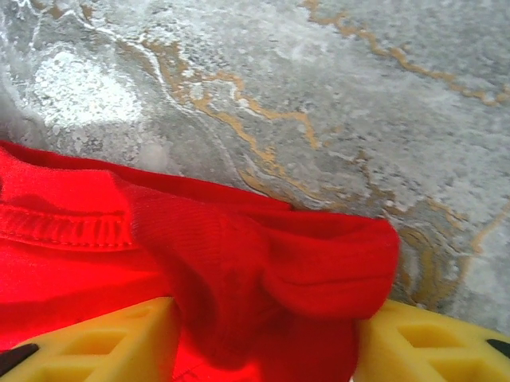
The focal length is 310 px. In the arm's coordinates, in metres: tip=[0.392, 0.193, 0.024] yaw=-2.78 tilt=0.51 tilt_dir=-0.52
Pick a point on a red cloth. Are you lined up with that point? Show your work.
Red cloth: pixel (272, 282)
Where the gripper would land: (259, 309)
Offset right in the picture ≈ 0.009 m
Offset up in the picture ≈ 0.015 m
Picture right, in the arm's axes = (cos(yaw), sin(yaw)) = (cos(-2.78), sin(-2.78)) = (-0.935, -0.354)
Picture up, in the arm's axes = (-sin(yaw), cos(yaw)) = (0.354, -0.935)
Move = offset right * picture right + offset up * picture up = 0.009 * (-0.935, -0.354) + 0.015 * (0.354, -0.935) = (-0.003, -0.017) m
Target = tip + move = (0.392, 0.193) + (-0.003, -0.017) = (0.389, 0.176) m
Distance to move = sqrt((-0.003)^2 + (-0.017)^2) = 0.017 m
Lined up (within 0.02 m)? 0.017 < 0.02, so yes
